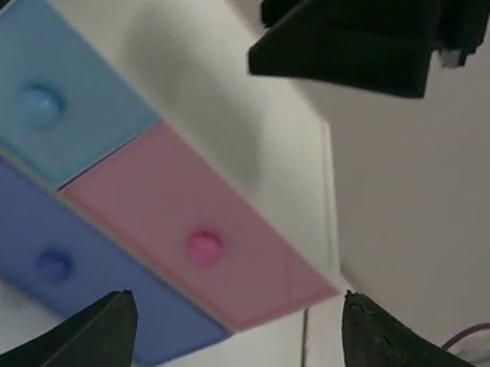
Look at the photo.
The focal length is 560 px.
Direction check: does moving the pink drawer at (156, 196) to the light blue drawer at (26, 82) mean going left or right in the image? Left
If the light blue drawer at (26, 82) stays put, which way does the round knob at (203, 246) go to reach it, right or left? Left
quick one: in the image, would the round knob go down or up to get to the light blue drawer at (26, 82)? Up
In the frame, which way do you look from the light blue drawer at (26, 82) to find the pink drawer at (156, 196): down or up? Down
